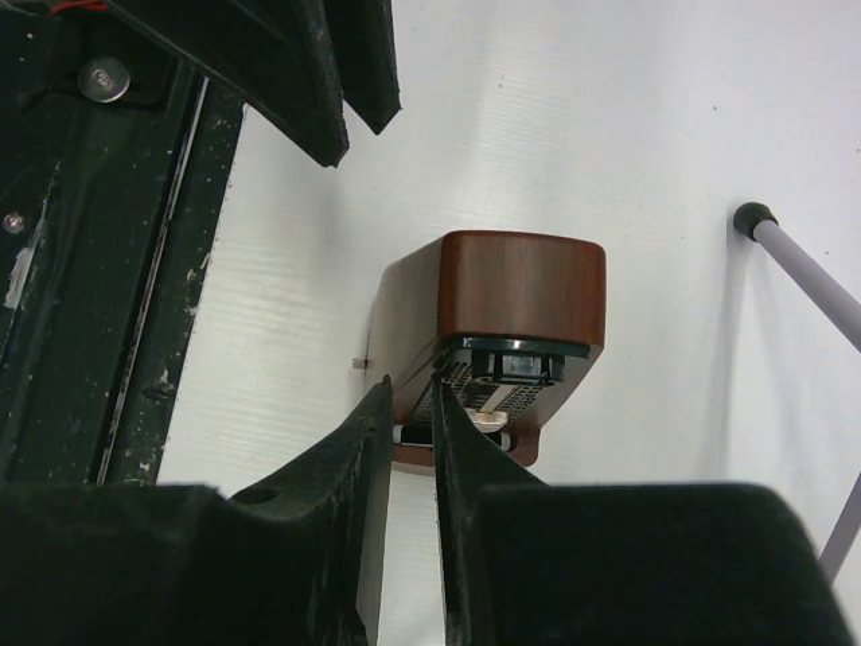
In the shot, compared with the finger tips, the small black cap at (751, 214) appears higher.
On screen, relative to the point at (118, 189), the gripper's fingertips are lower.
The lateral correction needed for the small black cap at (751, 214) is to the right.
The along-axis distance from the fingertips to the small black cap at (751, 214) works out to 17.8 cm.
